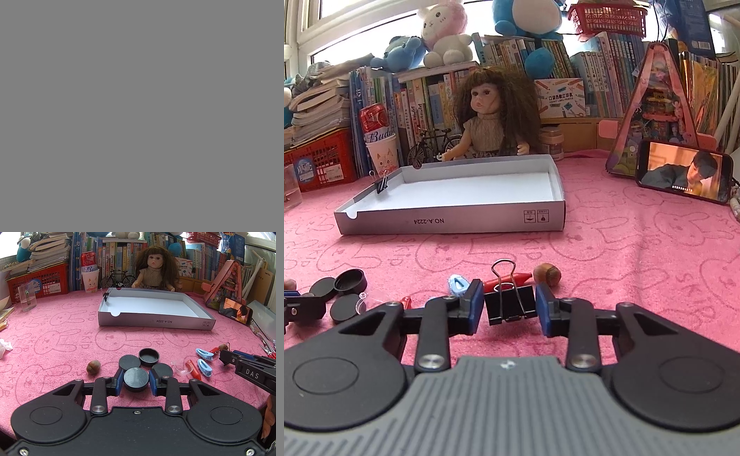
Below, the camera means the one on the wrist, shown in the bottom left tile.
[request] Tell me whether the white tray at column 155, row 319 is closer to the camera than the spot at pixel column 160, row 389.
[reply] No
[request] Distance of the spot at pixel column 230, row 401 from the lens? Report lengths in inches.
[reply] I'd estimate 2 inches.
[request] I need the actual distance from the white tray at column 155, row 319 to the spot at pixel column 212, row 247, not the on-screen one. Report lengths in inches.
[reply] I get 27 inches.
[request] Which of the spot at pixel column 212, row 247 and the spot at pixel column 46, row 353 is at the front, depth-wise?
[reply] It looks like the spot at pixel column 46, row 353 is nearer.
